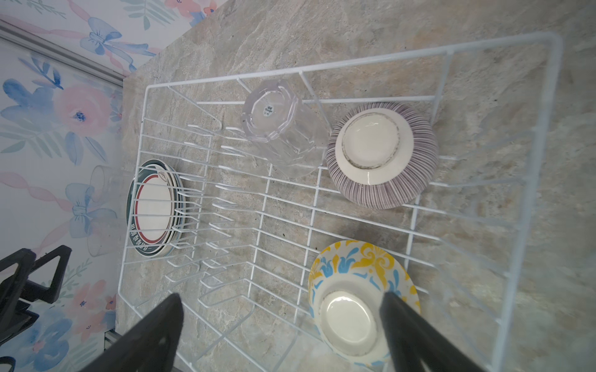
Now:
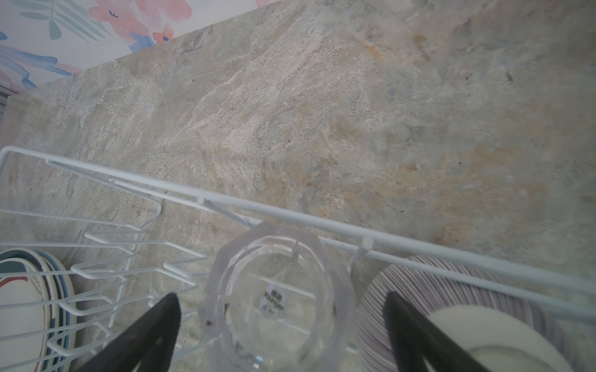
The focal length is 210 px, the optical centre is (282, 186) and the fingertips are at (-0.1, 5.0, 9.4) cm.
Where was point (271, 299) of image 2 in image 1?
[267, 109]
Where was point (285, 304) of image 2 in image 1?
[273, 110]
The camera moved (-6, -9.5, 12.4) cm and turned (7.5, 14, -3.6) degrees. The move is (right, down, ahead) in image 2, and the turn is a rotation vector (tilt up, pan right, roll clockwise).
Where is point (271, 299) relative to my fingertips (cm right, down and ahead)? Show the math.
Match in image 1: (267, 109)
Lens distortion: small, but non-square pixels can throw off triangulation
Depth ≈ 9.2 cm
Right of the camera ≈ -0.4 cm
Down from the camera ≈ 4.7 cm
From the fingertips = (right, down, depth) - fingertips = (-0.4, 4.7, 9.2) - (-0.1, 5.0, 9.4) = (-0.3, -0.3, -0.2) cm
If I closed now, would that point be between the fingertips? yes
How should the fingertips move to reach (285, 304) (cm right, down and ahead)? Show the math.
Match in image 1: (273, 110)
Lens distortion: small, but non-square pixels can throw off triangulation
Depth ≈ 9.0 cm
Right of the camera ≈ 0.1 cm
Down from the camera ≈ 4.8 cm
From the fingertips = (right, down, depth) - fingertips = (0.1, 4.8, 9.0) - (-0.1, 5.0, 9.4) = (0.2, -0.2, -0.4) cm
If I closed now, would that point be between the fingertips? yes
